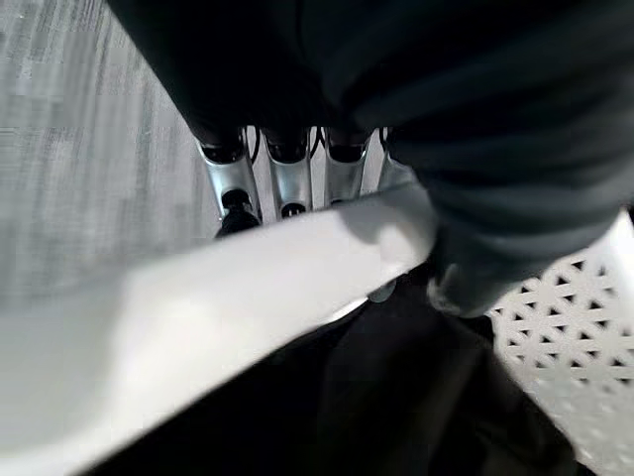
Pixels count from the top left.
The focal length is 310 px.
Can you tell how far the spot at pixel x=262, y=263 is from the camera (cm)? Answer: 7.7 cm
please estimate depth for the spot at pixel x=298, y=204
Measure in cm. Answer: 16.4 cm
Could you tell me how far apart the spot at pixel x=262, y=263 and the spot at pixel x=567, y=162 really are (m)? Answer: 0.064 m
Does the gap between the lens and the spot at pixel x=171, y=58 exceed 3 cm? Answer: yes
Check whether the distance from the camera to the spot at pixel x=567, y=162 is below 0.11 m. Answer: yes
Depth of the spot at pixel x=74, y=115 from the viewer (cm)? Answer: 56.9 cm
